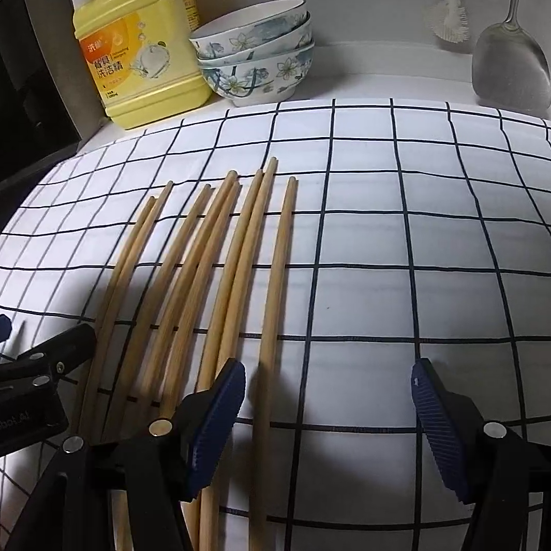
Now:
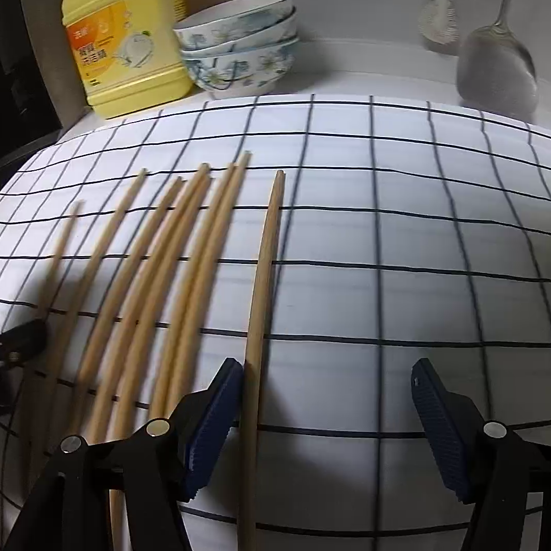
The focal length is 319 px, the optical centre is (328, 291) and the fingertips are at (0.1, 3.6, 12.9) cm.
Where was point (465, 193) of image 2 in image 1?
[488, 191]
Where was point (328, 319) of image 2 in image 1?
[363, 320]
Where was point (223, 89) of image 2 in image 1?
[244, 96]
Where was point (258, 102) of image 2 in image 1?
[280, 109]
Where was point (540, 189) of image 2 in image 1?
out of view
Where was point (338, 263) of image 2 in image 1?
[370, 265]
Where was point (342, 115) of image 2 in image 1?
[364, 118]
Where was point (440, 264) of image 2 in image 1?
[469, 263]
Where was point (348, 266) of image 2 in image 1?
[380, 267]
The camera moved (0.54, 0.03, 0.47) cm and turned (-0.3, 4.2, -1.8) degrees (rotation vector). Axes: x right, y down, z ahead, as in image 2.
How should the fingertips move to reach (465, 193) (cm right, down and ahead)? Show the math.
Match in image 1: (488, 191)
Lens distortion: too large to triangulate
Depth ~ 18.6 cm
Right of the camera ~ 8.9 cm
Down from the camera ~ -6.4 cm
From the fingertips = (right, down, depth) - fingertips = (8.9, -6.4, 18.6) - (0.1, 3.6, 12.9) = (8.8, -10.0, 5.7) cm
Would closing now pinch that exact spot? no
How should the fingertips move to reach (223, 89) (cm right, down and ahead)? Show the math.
Match in image 1: (244, 96)
Lens distortion: too large to triangulate
Depth ~ 24.1 cm
Right of the camera ~ -9.7 cm
Down from the camera ~ -18.8 cm
From the fingertips = (right, down, depth) - fingertips = (-9.7, -18.8, 24.1) - (0.1, 3.6, 12.9) = (-9.8, -22.4, 11.2) cm
Would closing now pinch that exact spot? no
